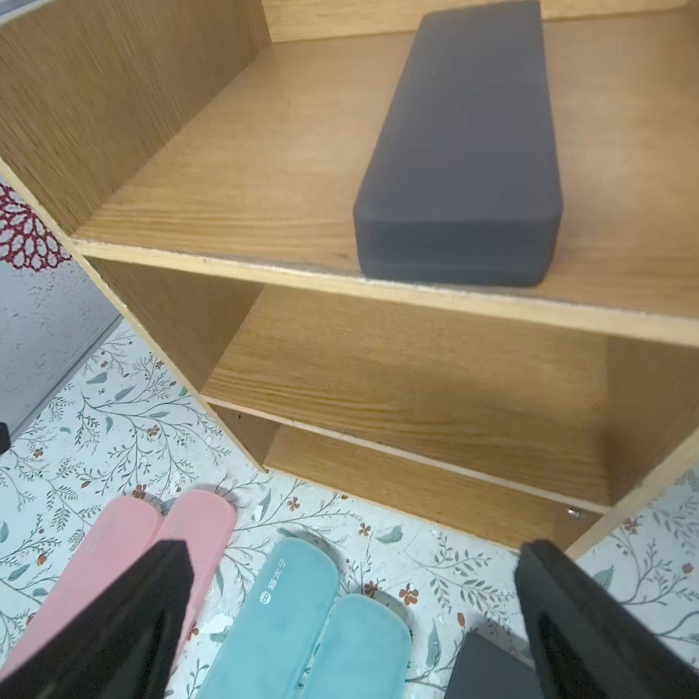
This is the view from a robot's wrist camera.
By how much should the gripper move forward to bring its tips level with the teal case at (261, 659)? Roughly 14.0 cm
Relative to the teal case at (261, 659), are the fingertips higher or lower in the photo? Higher
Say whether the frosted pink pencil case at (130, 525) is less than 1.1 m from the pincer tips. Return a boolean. True
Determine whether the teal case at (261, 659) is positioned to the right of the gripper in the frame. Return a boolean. False
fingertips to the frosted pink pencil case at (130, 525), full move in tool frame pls Left: 25.2 cm, then down: 27.9 cm, then forward: 24.5 cm
